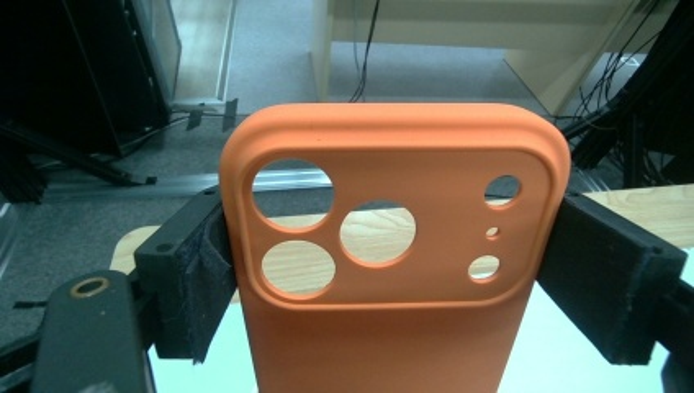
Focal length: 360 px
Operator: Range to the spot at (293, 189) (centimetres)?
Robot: 126.5 cm or so.
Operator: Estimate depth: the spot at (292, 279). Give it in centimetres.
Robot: Around 33.4 cm.
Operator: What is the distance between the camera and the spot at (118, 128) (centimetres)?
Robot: I'd estimate 128.3 cm.
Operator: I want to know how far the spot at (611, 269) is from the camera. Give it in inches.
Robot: Estimated at 2.5 in.
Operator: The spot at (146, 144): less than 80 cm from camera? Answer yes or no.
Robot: no
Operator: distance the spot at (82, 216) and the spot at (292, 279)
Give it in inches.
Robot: Somewhere around 41.5 in.
